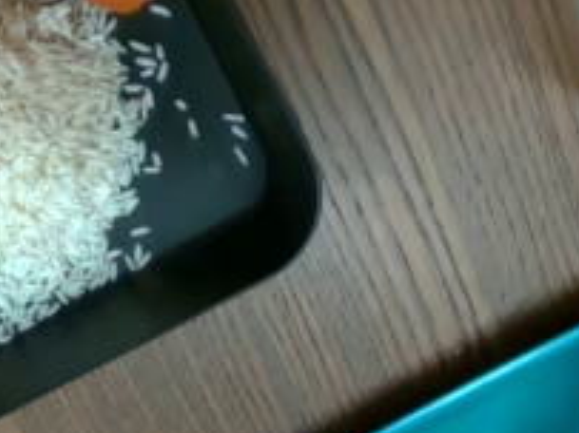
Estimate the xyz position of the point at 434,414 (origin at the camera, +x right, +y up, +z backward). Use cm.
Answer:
(4.9, -6.8, -31.5)

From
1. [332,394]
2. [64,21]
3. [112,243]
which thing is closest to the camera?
[64,21]

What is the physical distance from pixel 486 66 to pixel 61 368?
0.529ft

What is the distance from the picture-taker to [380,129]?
0.976 ft

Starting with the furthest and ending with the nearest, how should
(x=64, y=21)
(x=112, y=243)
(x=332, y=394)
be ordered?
(x=332, y=394) → (x=112, y=243) → (x=64, y=21)

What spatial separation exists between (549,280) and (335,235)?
0.075m

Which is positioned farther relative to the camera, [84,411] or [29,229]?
[84,411]

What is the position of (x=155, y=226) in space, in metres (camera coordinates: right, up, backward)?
(-0.043, -0.003, -0.291)

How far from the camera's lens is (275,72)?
28.9 centimetres

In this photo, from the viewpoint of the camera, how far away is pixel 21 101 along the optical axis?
26.6 centimetres

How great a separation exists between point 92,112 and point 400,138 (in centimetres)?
9.6

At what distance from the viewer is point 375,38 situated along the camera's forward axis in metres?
0.291

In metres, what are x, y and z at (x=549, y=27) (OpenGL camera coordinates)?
(0.079, 0.057, -0.298)

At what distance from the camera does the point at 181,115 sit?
11.17 inches

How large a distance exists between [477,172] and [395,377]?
7.4cm

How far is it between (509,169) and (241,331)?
0.101 meters

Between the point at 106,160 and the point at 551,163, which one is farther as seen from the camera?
the point at 551,163

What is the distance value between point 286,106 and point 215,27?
31 mm

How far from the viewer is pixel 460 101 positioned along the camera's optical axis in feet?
0.981

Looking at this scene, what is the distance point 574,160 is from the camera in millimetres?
309

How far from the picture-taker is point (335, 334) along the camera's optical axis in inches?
12.25

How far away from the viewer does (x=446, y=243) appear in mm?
309

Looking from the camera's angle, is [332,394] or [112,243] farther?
[332,394]
